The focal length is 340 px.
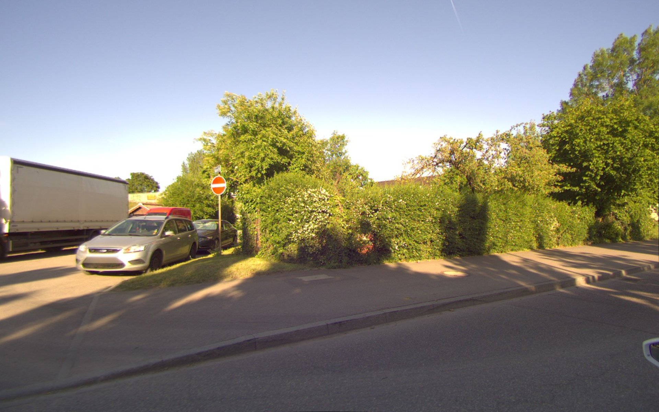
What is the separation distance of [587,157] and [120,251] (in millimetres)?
19809

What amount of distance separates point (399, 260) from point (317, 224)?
8.81 ft

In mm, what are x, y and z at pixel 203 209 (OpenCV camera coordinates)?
(-14360, 134, 37823)

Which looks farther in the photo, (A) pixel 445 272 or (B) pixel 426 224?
(B) pixel 426 224

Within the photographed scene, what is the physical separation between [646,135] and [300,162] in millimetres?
16011

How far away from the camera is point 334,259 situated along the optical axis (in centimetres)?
909

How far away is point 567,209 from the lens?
50.0 feet

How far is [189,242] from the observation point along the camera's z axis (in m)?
11.3

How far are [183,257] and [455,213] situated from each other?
29.6 ft

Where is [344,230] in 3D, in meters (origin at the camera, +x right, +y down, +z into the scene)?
(0.33, 0.58, 9.26)

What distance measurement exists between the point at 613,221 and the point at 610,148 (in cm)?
443

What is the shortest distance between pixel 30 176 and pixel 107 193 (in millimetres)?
4734

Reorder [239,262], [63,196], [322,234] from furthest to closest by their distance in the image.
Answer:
[63,196] → [322,234] → [239,262]

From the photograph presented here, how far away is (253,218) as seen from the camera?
11.0m

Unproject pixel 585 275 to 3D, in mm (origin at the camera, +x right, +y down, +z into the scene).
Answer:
(6138, 1556, 8199)

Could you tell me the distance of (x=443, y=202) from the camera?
10.7m

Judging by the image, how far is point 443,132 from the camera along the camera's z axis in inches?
475

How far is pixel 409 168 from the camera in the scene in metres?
11.7

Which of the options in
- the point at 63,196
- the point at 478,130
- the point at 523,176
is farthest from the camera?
the point at 63,196

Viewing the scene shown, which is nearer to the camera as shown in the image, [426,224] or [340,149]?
[426,224]

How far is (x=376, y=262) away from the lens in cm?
938

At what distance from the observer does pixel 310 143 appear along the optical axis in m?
13.3

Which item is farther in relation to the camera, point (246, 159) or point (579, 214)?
point (579, 214)
